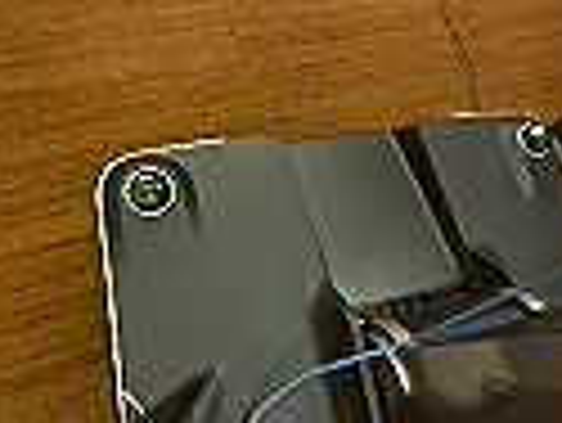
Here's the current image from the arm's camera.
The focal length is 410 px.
### Tell me the distance between the camera and the point at (366, 177). A rough figure will do. Tell me briefly.
55 centimeters, roughly.

### Tell me the distance between the camera and the point at (501, 191). A rough figure will do. Tell me briefly.
56 centimeters, roughly.

### Tell me the distance between the camera and the point at (424, 393). A rough figure will do. Tell me briefly.
34 centimeters, roughly.

### Tell me the distance between the camera and the point at (168, 389). A rough figure will do. Tell me briefly.
39 centimeters, roughly.

